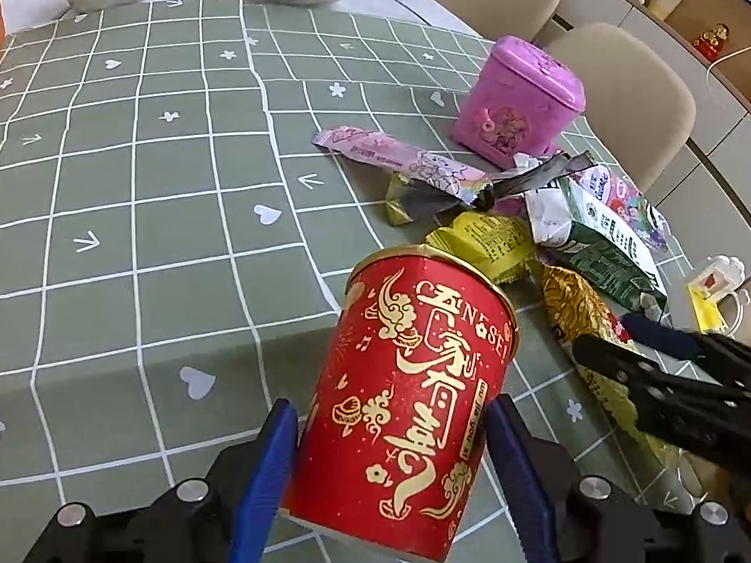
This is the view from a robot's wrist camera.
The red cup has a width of 4.5 cm.
